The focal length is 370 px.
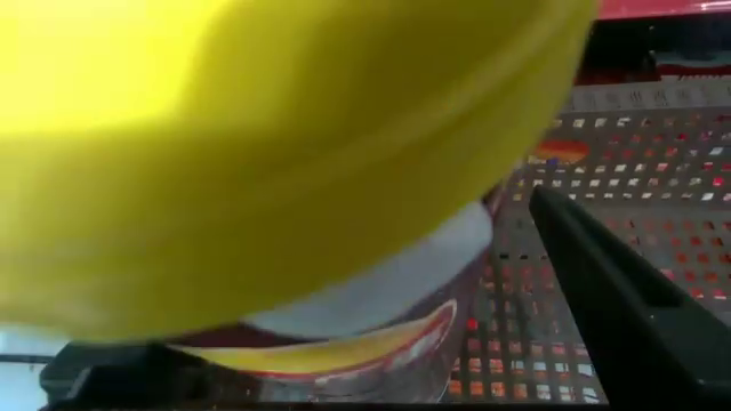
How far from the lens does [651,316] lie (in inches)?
2.87

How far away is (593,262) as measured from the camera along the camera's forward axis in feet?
0.29

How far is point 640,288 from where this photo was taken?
7.9cm

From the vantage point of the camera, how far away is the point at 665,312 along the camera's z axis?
0.242 feet

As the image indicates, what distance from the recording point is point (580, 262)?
0.307ft

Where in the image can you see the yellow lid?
[263, 136]

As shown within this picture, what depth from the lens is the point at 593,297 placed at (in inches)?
3.50

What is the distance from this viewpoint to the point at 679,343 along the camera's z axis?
2.67 inches
